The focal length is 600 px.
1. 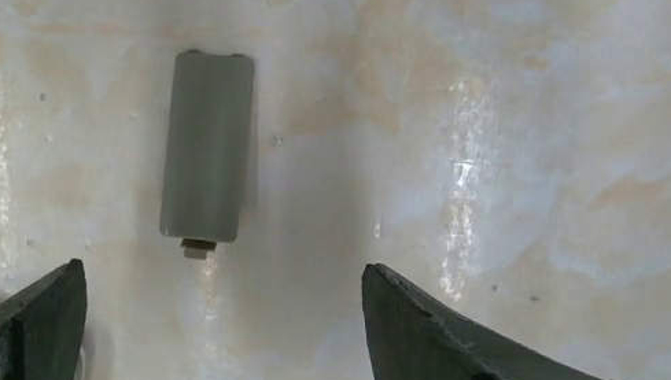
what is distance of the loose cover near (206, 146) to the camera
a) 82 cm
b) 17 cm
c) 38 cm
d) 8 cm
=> b) 17 cm
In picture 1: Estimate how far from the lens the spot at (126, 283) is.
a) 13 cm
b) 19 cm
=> b) 19 cm
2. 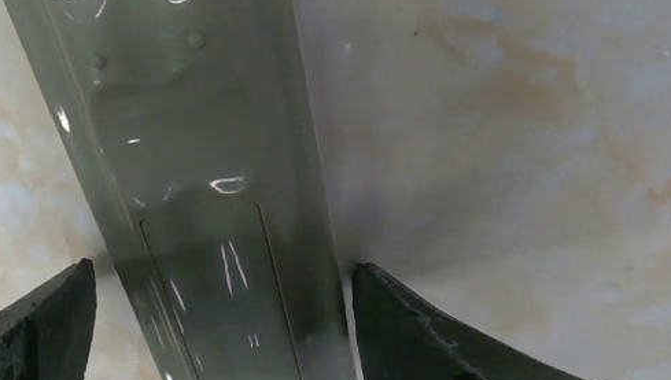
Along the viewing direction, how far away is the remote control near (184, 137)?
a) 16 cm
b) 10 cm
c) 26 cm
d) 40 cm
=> b) 10 cm
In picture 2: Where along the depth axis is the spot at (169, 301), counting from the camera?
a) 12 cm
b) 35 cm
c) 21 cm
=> a) 12 cm
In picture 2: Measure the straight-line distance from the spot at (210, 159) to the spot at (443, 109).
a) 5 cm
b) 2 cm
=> a) 5 cm
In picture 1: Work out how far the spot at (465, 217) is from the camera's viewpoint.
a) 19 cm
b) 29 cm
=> a) 19 cm
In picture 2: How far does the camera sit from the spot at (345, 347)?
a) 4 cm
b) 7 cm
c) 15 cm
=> c) 15 cm
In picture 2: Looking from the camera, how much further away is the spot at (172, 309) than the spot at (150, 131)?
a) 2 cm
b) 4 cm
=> a) 2 cm
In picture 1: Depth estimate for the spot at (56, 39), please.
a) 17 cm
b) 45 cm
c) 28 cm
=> a) 17 cm
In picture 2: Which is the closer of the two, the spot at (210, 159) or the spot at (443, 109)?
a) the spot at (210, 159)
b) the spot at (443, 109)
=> a) the spot at (210, 159)
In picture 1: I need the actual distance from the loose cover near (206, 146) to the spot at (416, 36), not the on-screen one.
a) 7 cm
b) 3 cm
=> a) 7 cm
